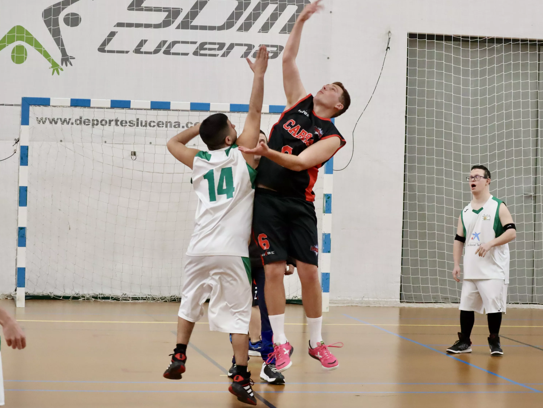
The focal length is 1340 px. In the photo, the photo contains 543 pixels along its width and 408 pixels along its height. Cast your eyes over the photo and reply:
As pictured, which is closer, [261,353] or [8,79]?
[261,353]

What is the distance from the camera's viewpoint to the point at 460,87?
66.8ft

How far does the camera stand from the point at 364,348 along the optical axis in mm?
12681

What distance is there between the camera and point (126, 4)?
18.9 meters

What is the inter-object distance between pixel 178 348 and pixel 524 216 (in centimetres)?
1344

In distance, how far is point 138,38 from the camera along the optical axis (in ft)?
62.1

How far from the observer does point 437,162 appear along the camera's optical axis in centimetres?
2031

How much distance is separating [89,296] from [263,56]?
36.0 feet

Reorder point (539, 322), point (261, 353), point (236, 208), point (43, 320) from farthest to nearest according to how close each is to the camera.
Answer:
point (539, 322), point (43, 320), point (261, 353), point (236, 208)

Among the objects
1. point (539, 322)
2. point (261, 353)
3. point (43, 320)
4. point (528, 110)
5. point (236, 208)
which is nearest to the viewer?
point (236, 208)

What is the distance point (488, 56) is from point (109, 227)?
6.35 m

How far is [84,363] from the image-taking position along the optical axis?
10.5 m

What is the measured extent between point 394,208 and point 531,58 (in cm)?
332

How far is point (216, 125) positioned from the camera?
8.18 meters

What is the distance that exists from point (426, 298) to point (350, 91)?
131 inches

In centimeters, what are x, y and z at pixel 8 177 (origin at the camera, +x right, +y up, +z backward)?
(-361, 37, -1850)

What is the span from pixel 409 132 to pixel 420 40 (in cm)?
140

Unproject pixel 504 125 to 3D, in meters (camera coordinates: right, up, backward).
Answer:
(3.58, 1.20, -20.53)

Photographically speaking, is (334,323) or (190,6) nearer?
(334,323)

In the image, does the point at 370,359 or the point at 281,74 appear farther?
the point at 281,74

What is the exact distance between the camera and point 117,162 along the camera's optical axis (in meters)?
18.9

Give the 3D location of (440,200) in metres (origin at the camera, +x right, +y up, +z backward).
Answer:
(2.56, 0.06, -20.30)

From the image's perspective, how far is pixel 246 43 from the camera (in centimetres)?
1927
